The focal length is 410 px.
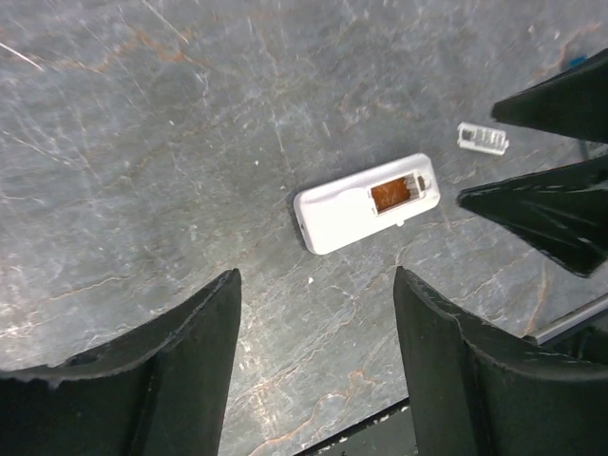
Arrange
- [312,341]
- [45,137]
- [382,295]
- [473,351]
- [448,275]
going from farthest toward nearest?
1. [448,275]
2. [382,295]
3. [312,341]
4. [45,137]
5. [473,351]

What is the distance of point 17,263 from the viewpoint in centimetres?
23.7

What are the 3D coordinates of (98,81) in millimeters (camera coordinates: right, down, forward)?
(-127, -91, 257)

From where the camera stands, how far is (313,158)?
0.319 metres

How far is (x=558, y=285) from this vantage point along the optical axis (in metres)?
0.449

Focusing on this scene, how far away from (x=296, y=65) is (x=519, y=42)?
277mm

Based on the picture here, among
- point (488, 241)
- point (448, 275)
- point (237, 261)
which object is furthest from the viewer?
point (488, 241)

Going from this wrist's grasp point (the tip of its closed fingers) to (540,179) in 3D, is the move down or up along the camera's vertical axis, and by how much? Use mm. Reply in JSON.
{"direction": "up", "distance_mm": 45}

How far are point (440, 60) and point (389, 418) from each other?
0.328m

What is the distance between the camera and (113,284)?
257mm

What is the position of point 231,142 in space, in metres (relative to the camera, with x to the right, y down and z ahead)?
(-0.051, -0.061, 0.292)

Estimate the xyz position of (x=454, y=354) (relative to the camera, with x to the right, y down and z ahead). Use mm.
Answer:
(31, 26, 84)

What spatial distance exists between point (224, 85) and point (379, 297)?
0.675ft

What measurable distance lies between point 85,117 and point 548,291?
1.531 feet

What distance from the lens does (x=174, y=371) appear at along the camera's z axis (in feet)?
0.263

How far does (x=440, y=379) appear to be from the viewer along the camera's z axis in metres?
0.093

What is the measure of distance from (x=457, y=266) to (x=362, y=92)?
18.3cm

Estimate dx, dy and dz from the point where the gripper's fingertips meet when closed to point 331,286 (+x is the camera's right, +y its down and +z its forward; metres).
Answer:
(0.017, 0.026, 0.174)

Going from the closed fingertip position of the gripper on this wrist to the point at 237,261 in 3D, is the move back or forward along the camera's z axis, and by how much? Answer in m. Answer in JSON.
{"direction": "forward", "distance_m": 0.142}

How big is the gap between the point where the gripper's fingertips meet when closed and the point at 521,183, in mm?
132

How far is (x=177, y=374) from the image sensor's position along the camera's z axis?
0.082m

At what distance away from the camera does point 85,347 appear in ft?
0.821

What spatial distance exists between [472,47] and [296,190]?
24.8 centimetres

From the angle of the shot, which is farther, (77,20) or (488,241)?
(488,241)

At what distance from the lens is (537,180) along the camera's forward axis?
0.202 metres

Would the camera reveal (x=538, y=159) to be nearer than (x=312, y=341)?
No

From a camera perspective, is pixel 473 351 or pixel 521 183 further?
pixel 521 183
